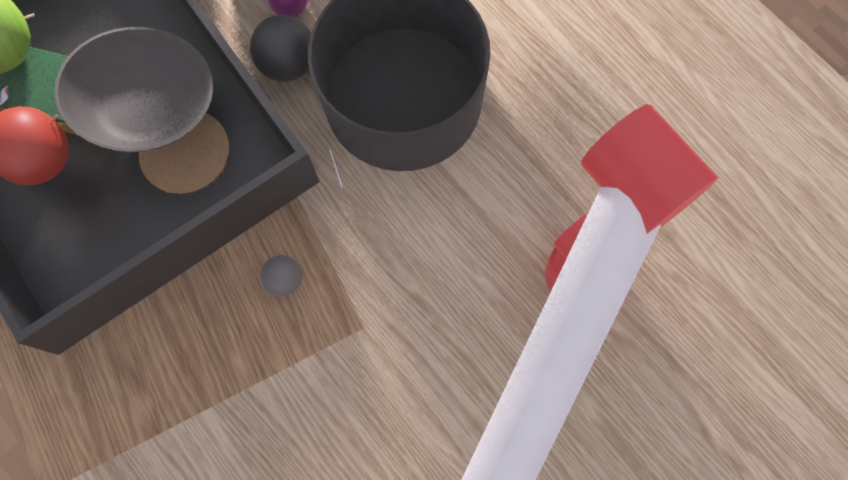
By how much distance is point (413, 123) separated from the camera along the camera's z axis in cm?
79.8

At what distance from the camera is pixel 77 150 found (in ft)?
2.615

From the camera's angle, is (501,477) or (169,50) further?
(169,50)

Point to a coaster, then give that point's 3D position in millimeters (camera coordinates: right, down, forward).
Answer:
(189, 159), at (-238, -82, 788)

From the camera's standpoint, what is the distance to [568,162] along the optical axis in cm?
78.8

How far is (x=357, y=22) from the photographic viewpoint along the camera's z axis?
793mm

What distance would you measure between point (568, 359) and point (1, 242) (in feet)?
1.963

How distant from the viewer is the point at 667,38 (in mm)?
826

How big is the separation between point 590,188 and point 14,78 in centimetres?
59.1

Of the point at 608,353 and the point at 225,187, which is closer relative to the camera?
the point at 608,353

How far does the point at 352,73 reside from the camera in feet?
2.676

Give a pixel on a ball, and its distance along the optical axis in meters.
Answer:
(281,48), 0.760 meters

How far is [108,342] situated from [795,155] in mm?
705

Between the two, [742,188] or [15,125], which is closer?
[15,125]

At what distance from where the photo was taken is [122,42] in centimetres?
77.8

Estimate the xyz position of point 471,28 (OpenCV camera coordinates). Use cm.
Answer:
(4.7, -20.7, 76.0)

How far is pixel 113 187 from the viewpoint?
785 millimetres

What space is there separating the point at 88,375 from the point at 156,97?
0.921 ft

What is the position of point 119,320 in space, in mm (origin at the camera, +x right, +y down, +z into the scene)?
(-294, 78, 749)
